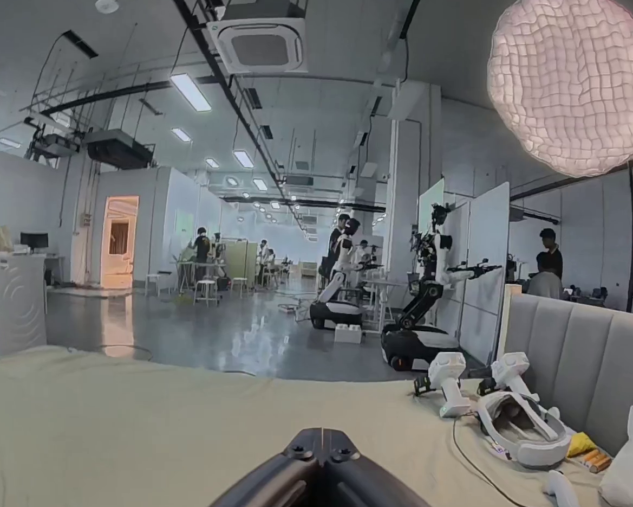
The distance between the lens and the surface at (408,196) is 5.92 metres.
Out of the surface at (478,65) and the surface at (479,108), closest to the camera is the surface at (478,65).
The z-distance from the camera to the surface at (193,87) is 3.92 metres.
